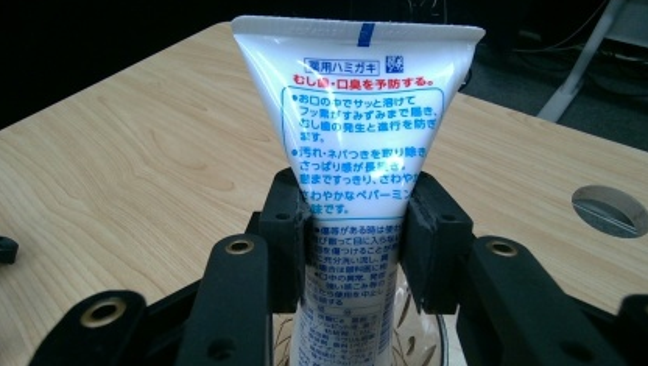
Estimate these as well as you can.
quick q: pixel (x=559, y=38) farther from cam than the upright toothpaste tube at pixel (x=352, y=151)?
Yep.

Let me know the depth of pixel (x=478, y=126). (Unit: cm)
33 cm.

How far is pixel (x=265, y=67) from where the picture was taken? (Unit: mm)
84 mm.

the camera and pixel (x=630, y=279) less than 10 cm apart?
Nope.

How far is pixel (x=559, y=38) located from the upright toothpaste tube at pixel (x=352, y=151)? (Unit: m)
2.00 m.

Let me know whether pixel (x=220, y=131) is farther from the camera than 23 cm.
Yep.

